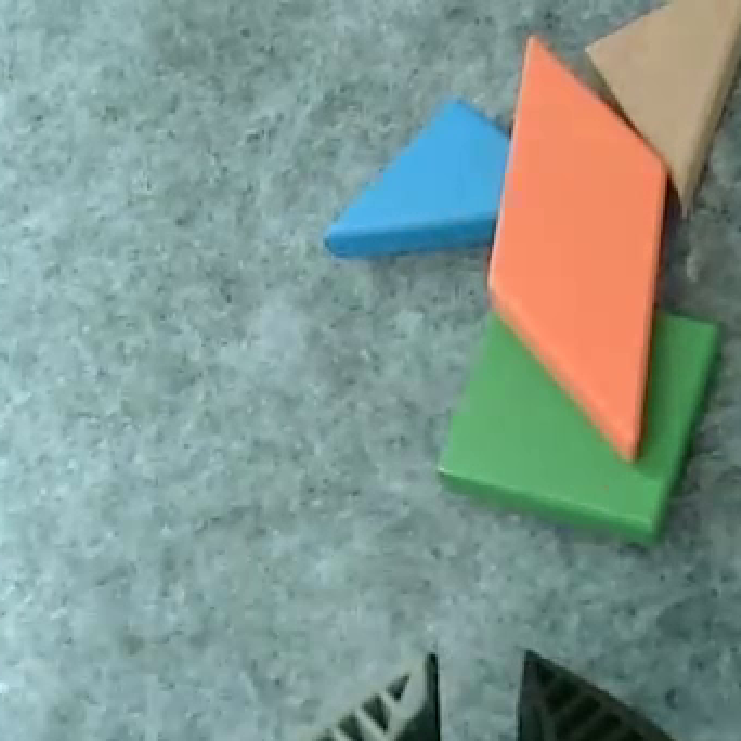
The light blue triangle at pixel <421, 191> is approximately 0.026 m in width.
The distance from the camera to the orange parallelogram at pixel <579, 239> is 0.145 m.
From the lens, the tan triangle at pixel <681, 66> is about 0.151 m away.
